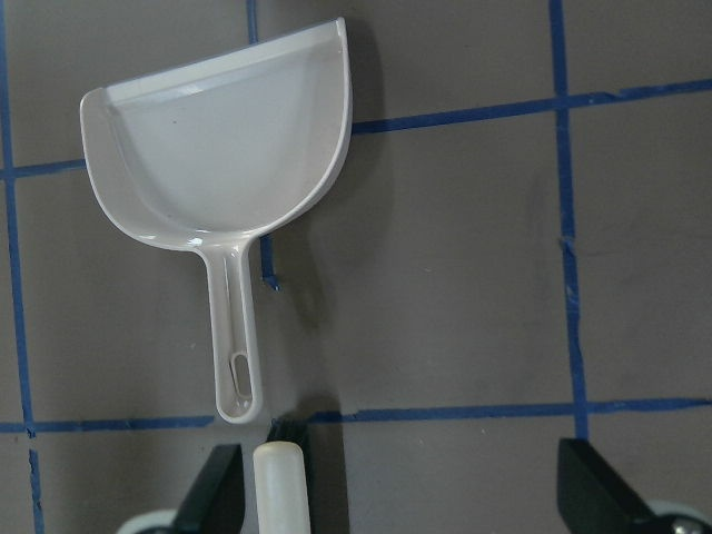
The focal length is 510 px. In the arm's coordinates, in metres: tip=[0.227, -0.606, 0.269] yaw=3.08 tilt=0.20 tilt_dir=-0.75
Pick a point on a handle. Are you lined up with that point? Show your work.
Handle: at (238, 383)
Spot straight below the gripper: (424, 346)
Error right in the picture ≈ -0.146 m
Error up in the picture ≈ -0.024 m
Picture right, in the arm's axes = (cos(yaw), sin(yaw)) = (cos(3.08), sin(3.08)) = (-0.998, 0.062)
Picture up, in the arm's axes = (-sin(yaw), cos(yaw)) = (-0.062, -0.998)
Move = error right * picture right + error up * picture up = -0.146 * (-0.998, 0.062) + (-0.024) * (-0.062, -0.998) = (0.147, 0.015) m
Target = tip + move = (0.227, -0.606) + (0.147, 0.015) = (0.374, -0.591) m
Length of the move = sqrt(0.147^2 + 0.015^2) = 0.148 m
Lined up (within 0.02 m)? 0.148 >= 0.02, so no
